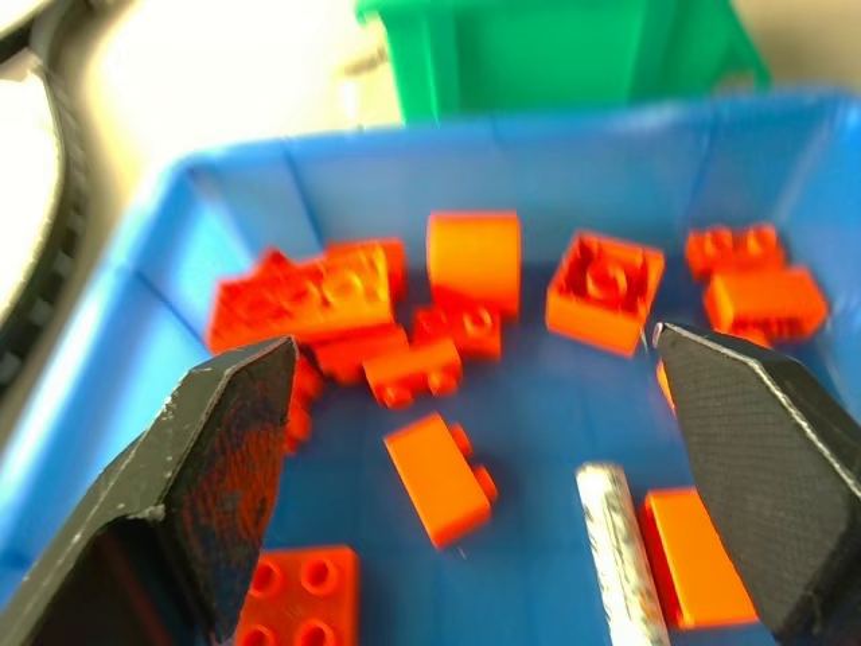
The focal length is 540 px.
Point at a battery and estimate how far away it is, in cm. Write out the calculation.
Location: (619, 545)
Edge pixels: (593, 562), (644, 550)
Size in the image = √((644 - 593)² + (562 - 550)²) = 52 px
Physical size ≈ 1.4 cm
Depth = focal length · physical size / size in the image = 540 · 1.4 / 52 = 14.5 cm
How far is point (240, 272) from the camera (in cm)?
19.2
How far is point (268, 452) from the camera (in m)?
0.082
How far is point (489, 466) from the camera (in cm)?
16.7
